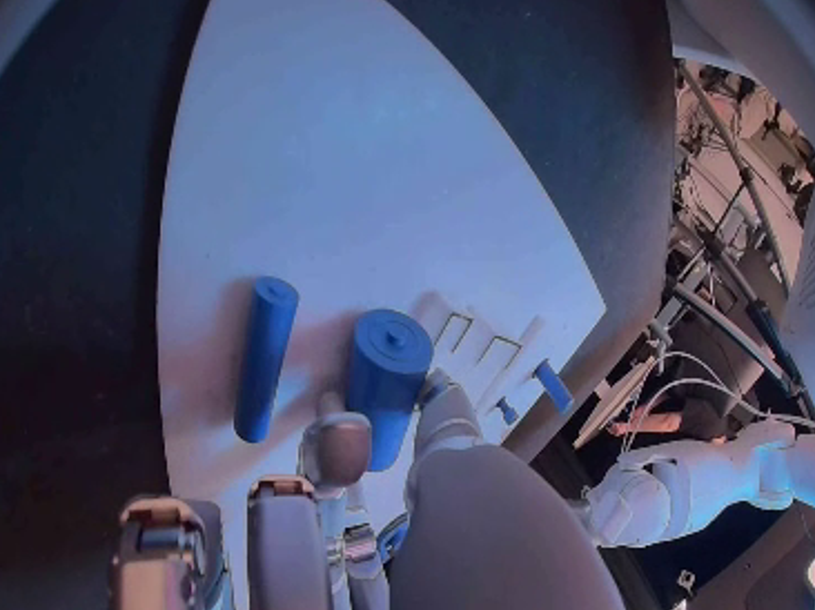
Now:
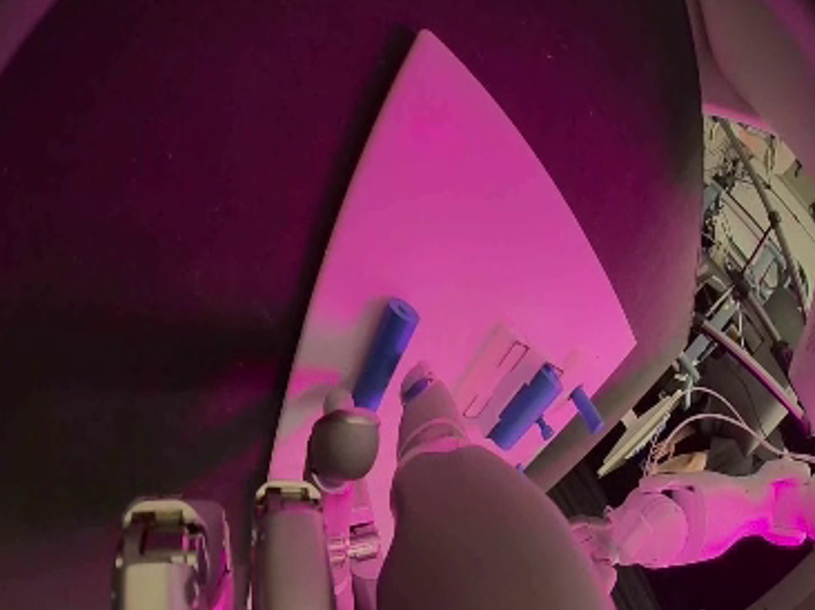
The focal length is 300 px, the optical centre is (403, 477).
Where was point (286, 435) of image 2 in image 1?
[176, 464]
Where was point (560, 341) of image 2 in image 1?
[518, 313]
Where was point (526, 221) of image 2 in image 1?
[452, 154]
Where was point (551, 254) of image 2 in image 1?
[493, 200]
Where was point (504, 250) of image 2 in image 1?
[424, 195]
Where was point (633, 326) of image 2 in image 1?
[603, 292]
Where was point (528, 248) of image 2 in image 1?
[460, 191]
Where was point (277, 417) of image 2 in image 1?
[161, 445]
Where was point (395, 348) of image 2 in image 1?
[269, 342]
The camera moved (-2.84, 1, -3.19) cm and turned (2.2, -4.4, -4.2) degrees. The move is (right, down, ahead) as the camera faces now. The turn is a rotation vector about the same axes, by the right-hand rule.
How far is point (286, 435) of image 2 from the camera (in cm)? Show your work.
Same point in image 1: (176, 464)
Lens distortion: too large to triangulate
Depth: about 14.6 cm
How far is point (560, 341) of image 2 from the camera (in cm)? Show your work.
Same point in image 1: (518, 313)
Lens distortion: too large to triangulate
Depth: about 21.0 cm
